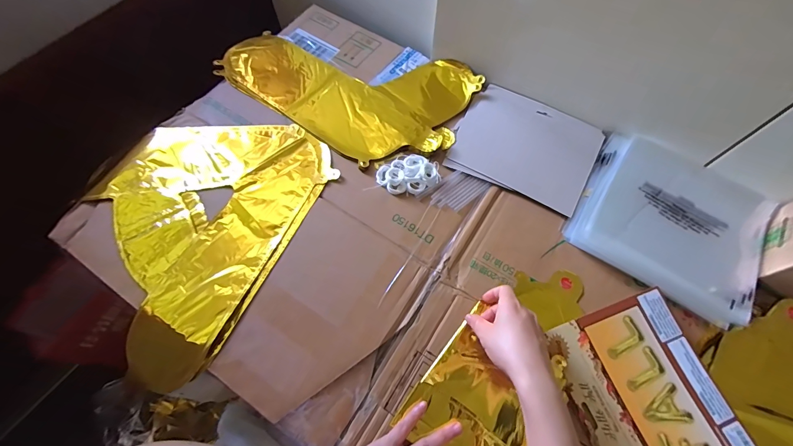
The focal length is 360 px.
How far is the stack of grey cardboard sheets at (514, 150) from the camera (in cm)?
54.5
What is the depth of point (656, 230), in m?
0.478
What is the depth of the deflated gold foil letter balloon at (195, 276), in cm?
49.3
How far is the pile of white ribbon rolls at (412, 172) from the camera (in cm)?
51.2
